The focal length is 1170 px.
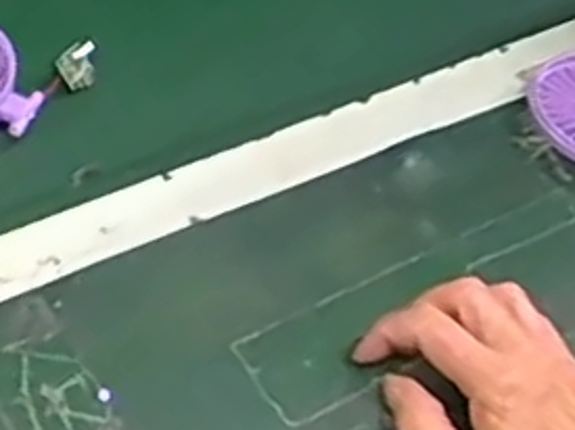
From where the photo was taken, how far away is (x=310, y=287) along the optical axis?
608mm

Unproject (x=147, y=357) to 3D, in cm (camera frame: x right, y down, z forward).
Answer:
(-6.8, 6.9, 56.5)

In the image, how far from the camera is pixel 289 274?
0.610 meters

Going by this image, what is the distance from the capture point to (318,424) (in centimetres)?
56.4

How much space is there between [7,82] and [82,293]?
0.476 ft

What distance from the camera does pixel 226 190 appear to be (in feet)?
2.103

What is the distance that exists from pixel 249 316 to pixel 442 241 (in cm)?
11.6

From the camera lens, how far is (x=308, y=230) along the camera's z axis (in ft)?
2.054

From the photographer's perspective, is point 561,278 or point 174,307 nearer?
point 174,307

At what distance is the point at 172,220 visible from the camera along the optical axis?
2.038 feet

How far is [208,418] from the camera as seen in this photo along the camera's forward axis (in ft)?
1.829

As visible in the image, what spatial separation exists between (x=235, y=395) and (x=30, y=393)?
0.097 m

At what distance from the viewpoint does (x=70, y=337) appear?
56.2 centimetres

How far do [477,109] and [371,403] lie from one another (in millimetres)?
214

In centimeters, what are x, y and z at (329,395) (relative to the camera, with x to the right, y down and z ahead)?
(1.9, 8.7, 57.8)

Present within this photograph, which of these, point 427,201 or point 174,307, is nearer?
point 174,307

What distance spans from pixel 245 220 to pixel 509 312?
143 mm

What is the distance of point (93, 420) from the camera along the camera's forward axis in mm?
544

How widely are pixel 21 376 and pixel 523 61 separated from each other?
365mm

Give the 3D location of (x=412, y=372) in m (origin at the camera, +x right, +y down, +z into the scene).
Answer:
(0.060, 0.076, 0.583)
